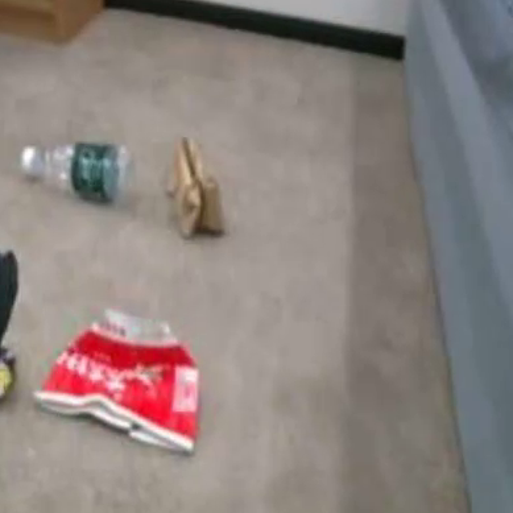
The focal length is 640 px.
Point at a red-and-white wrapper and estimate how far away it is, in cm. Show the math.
Pixel: (128, 375)
Opposite edges: (65, 352), (198, 399)
Apparent span = √((198 − 65)² + (399 − 352)²) = 141 px
Physical span ≈ 15.1 cm
Depth = focal length × physical span ÷ apparent span = 640 × 15.1 ÷ 141 = 68.5 cm
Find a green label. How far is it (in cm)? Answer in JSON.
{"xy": [92, 160], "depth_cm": 95.1}
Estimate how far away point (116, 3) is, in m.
1.77
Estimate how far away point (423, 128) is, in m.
1.07
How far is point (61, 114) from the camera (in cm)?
121.4
